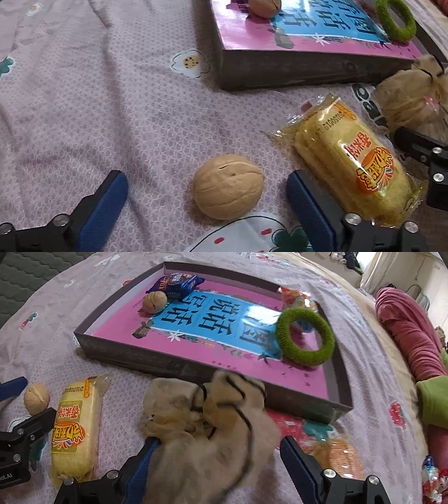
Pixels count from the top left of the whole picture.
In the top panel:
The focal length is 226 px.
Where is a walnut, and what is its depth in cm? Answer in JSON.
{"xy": [228, 186], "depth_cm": 9.4}
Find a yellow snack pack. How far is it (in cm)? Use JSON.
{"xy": [351, 159], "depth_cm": 9.8}
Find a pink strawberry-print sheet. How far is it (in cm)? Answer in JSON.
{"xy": [84, 79], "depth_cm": 15.5}
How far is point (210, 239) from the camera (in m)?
0.10
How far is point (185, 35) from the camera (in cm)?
19.6
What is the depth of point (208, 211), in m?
0.10
